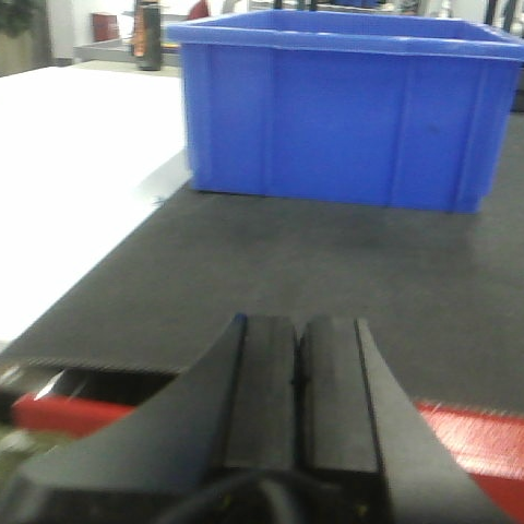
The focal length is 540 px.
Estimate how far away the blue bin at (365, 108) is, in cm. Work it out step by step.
Physical size ≈ 31.9 cm
Edges: (185, 94), (507, 119)
Size in the image = √((507 - 185)² + (119 - 94)²) = 323 px
Distance from the camera = focal length · physical size / size in the image = 540 · 31.9 / 323 = 53.3 cm
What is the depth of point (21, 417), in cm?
29.3
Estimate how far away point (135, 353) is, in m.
0.340
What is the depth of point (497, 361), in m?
0.346
